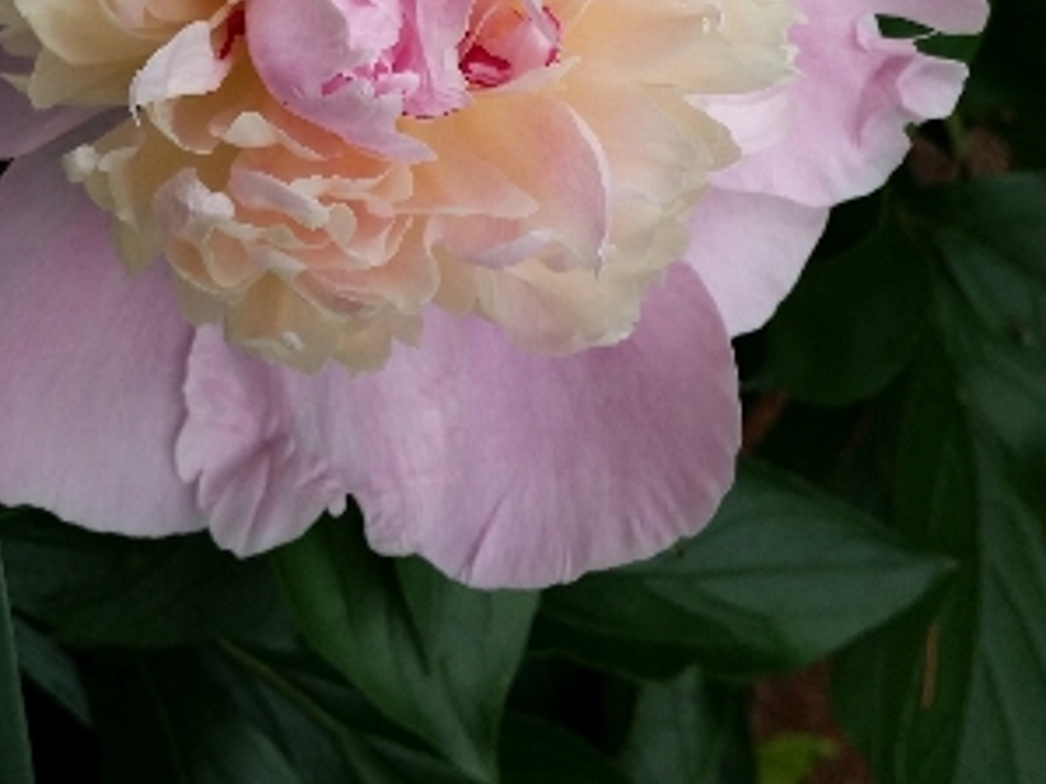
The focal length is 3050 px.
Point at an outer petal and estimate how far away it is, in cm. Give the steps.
Position in the image: (481, 446)
Edge pixels: (180, 460), (732, 432)
Span in pixels = sqrt((732 - 180)^2 + (460 - 432)^2) = 553 px
Actual span ≈ 6.6 cm
Distance from the camera = focal length * actual span / span in pixels = 3050 * 6.6 / 553 = 36.4 cm
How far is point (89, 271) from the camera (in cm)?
36.8
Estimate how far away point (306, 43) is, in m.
0.327
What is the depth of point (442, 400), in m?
0.365
